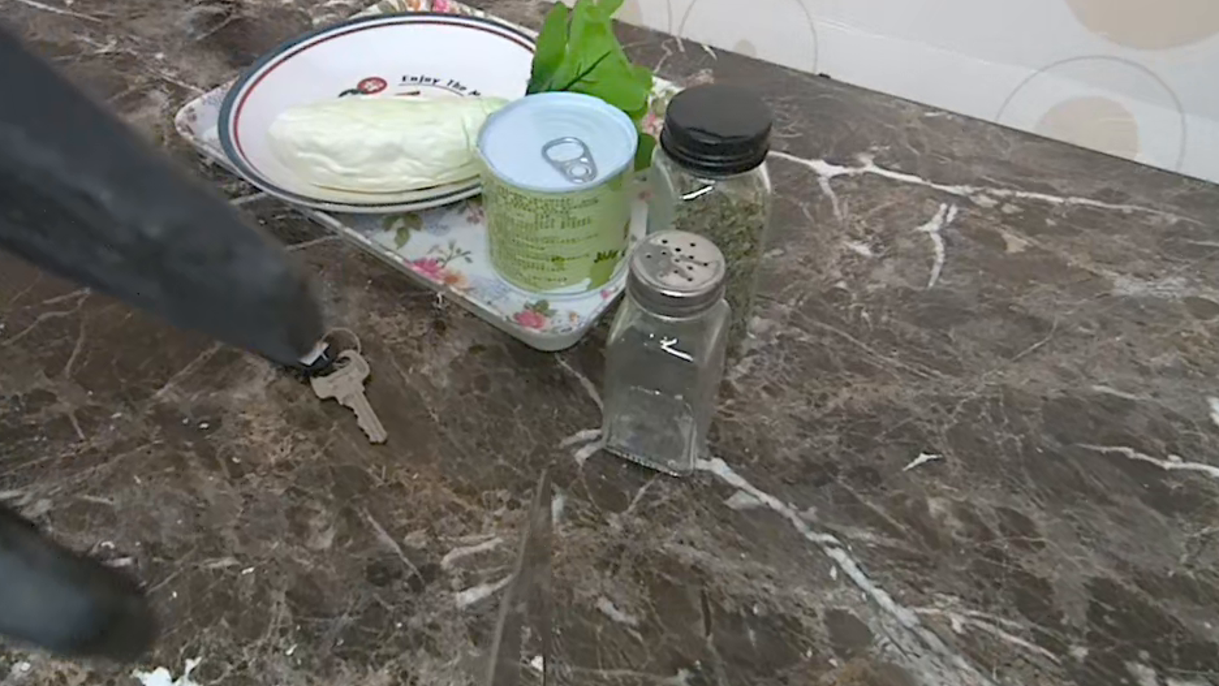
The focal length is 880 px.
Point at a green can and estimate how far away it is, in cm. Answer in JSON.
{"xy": [555, 146], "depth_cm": 40.4}
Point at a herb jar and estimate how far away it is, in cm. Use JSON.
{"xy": [711, 195], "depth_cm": 34.2}
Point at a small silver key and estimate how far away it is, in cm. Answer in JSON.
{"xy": [347, 385], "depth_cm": 38.7}
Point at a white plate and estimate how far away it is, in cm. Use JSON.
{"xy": [399, 55], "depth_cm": 56.6}
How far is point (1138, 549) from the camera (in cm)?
32.7
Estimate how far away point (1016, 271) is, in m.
0.438
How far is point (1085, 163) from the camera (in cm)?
50.3
